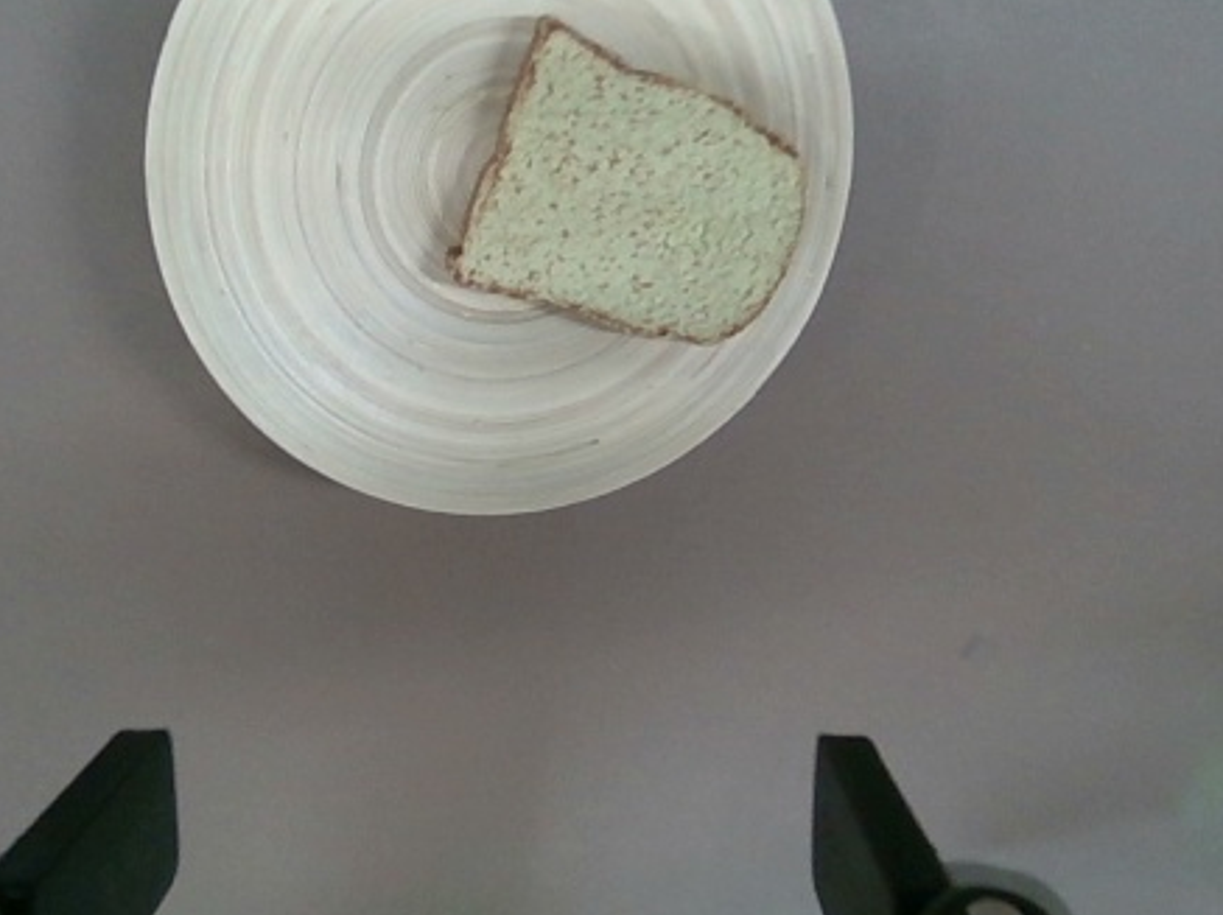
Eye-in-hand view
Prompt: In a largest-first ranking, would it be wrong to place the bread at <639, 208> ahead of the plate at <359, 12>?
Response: yes

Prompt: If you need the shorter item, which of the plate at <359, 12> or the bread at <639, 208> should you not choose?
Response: the plate

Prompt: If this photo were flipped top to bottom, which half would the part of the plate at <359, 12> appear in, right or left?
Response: left

